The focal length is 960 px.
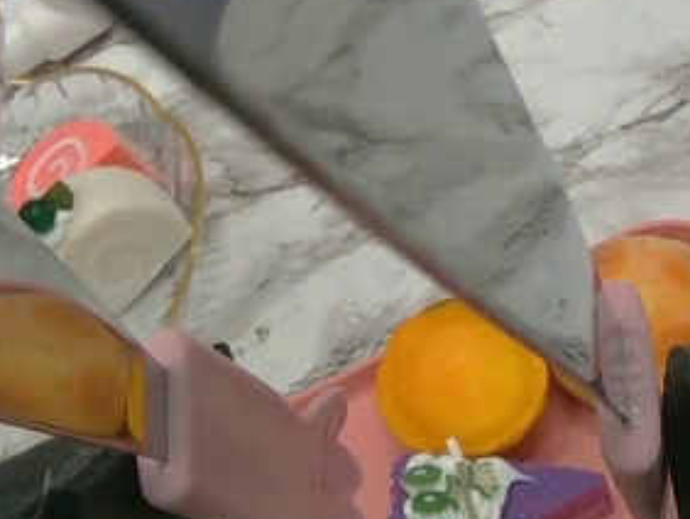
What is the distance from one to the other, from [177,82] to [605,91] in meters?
0.230

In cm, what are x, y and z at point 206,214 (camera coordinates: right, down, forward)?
(-6.3, -2.1, 46.4)

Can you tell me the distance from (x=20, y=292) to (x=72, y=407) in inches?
0.49

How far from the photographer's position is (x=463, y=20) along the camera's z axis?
86mm

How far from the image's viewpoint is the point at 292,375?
39.9 centimetres

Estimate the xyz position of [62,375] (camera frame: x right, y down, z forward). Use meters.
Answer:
(-0.025, 0.010, 0.091)

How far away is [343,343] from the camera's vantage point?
398 millimetres

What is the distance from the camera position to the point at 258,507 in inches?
4.76

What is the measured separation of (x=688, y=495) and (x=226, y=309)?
31.9 cm

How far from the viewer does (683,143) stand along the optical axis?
386 mm

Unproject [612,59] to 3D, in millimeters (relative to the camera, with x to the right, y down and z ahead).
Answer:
(121, -91, 423)

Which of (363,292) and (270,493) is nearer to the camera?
(270,493)

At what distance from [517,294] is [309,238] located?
335 mm

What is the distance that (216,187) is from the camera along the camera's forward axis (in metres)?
0.470

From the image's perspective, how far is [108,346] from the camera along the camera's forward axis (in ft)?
0.318

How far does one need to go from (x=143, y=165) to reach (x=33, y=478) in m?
0.362

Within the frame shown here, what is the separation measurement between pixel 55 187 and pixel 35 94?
15.7 cm

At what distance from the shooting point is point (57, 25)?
1.795ft

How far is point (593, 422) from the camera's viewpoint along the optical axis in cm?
33.1
